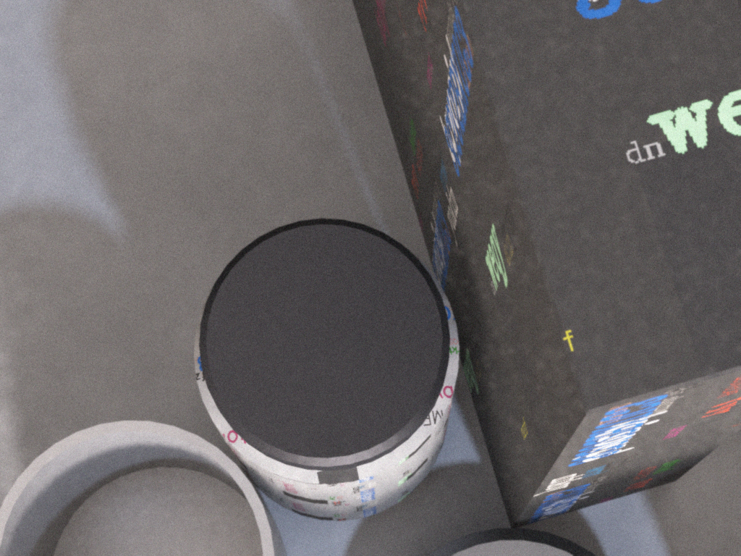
The distance from the camera to the jar at (328, 367) is 61.3 cm.
The camera depth at pixel (35, 174) is 77.6 cm.
The distance from the camera to pixel (84, 69) is 78.2 cm.
